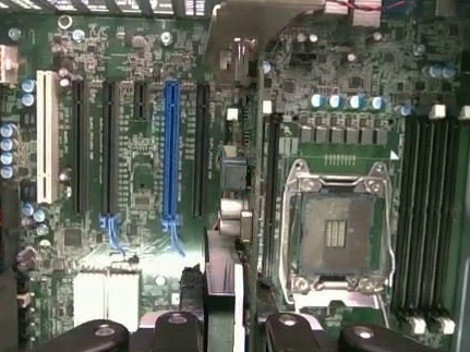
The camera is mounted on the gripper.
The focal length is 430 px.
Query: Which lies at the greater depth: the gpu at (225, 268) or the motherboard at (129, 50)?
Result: The motherboard
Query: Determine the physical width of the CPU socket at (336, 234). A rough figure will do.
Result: 77 millimeters
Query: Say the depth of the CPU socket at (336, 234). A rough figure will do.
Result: 300 millimeters
